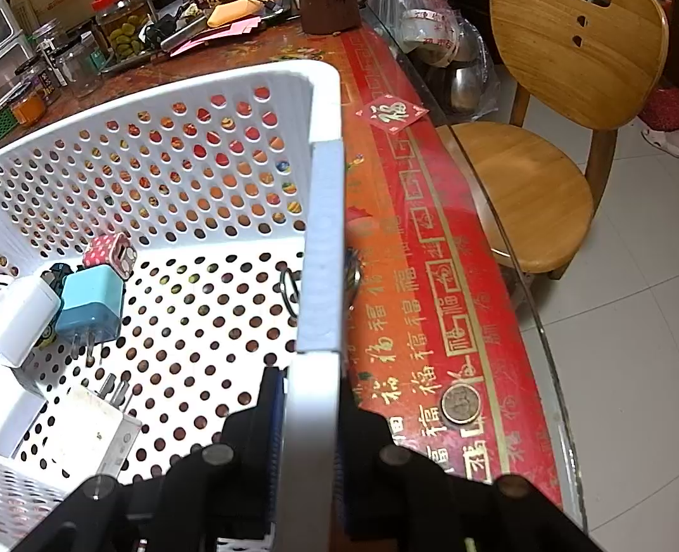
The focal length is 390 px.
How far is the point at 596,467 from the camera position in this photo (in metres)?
0.75

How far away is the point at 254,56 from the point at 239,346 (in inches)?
16.69

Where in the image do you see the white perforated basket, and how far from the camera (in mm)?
(181,147), 206 mm

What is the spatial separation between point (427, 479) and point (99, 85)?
2.398ft

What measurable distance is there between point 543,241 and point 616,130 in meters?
0.33

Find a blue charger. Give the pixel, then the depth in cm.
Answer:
(89, 309), 21.5 cm

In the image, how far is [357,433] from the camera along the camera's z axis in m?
0.09

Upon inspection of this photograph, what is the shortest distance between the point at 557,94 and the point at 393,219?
70.6 centimetres

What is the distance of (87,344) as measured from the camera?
22.1cm

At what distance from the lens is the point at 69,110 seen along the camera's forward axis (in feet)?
1.65

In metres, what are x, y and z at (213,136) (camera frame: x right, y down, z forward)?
(-0.070, -0.079, 0.202)

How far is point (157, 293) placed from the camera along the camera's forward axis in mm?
244

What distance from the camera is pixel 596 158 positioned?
0.71 metres

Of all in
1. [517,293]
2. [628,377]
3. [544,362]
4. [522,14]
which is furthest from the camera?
[628,377]

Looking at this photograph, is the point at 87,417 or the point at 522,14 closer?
the point at 87,417

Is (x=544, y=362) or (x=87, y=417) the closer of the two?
(x=87, y=417)

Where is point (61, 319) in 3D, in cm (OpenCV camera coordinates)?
(-18.7, 3.0, 21.4)

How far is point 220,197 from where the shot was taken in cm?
23.4

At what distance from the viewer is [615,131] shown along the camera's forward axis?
2.139ft
